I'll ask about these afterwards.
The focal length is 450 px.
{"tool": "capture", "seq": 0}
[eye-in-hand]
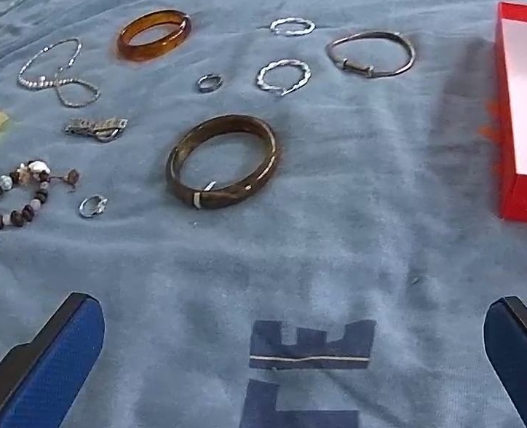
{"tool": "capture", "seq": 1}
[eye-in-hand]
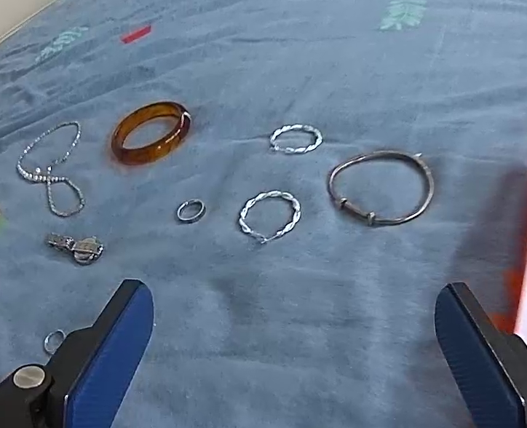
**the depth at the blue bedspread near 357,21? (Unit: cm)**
46.9 cm

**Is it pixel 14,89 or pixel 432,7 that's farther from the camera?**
Pixel 14,89

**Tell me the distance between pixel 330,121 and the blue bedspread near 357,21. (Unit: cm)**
19.5 cm

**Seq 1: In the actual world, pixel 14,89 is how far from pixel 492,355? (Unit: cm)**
65.4 cm

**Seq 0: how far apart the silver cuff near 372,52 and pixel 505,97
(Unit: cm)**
12.1 cm

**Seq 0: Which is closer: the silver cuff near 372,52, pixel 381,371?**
Pixel 381,371

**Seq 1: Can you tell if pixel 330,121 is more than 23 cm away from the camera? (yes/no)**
Yes

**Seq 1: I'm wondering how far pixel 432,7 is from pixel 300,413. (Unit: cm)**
47.5 cm

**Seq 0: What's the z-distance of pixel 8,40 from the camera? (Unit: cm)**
48.0 cm

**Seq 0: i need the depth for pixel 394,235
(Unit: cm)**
23.2 cm

